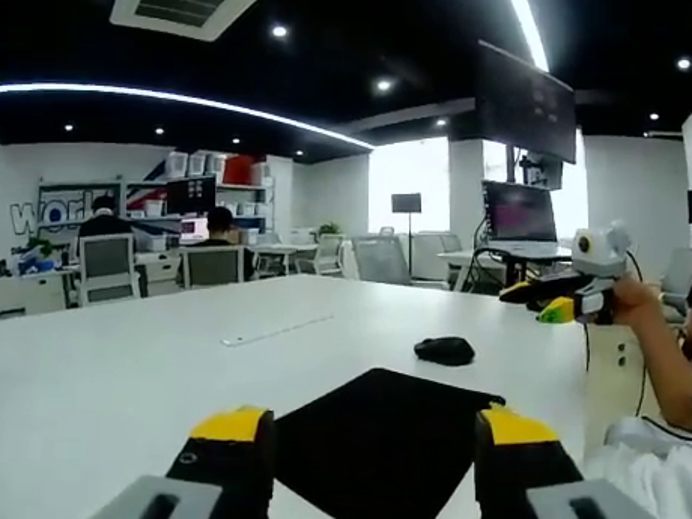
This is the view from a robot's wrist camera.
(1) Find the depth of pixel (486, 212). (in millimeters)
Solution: Around 1001 millimeters
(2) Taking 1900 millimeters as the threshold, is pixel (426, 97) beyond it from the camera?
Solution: Yes
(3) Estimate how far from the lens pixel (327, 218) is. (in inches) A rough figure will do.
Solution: Around 251 inches
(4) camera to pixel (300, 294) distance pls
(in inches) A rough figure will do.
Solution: Around 41 inches
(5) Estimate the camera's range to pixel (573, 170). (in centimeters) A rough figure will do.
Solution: Around 355 centimeters
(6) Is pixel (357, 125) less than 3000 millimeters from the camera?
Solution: No
